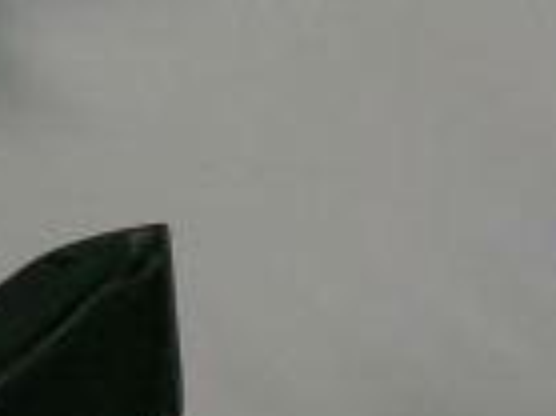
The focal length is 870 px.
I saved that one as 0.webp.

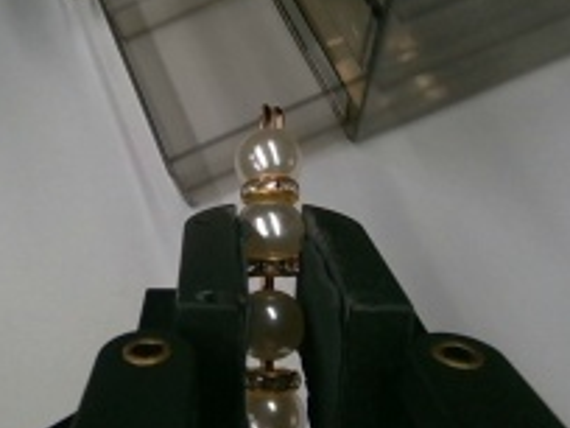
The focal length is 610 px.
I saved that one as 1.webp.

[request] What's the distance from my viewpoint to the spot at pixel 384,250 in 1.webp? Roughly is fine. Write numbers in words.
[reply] twenty-two centimetres
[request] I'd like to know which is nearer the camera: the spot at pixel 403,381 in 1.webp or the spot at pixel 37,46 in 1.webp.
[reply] the spot at pixel 403,381 in 1.webp
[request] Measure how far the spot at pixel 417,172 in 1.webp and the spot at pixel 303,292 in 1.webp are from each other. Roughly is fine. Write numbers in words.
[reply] fifteen centimetres
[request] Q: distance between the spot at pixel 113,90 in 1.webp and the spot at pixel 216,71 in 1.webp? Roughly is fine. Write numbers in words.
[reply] four centimetres
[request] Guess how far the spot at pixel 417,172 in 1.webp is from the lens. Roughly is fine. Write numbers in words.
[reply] twenty-three centimetres
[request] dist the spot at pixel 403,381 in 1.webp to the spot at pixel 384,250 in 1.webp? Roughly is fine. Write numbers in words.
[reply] fifteen centimetres
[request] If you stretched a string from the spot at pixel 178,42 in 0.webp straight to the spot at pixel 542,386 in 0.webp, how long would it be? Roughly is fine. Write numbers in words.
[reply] seventeen centimetres
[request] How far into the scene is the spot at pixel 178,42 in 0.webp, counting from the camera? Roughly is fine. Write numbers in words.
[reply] twenty-nine centimetres
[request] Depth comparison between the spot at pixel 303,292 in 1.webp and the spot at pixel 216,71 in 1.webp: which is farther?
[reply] the spot at pixel 216,71 in 1.webp
